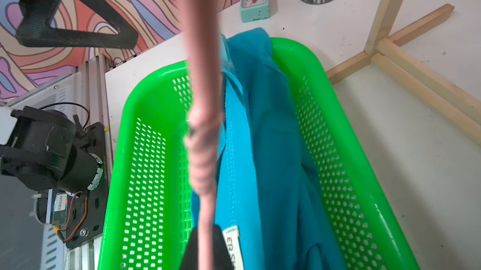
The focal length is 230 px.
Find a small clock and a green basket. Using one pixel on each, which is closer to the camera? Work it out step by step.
Small clock: pixel (254, 0), depth ≈ 48.4 cm
Green basket: pixel (148, 222), depth ≈ 28.3 cm
Compare the depths: 28.3 < 48.4
Closer to the camera: green basket
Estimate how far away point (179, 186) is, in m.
0.339
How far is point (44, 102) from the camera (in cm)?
53.6
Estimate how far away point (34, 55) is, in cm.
52.3
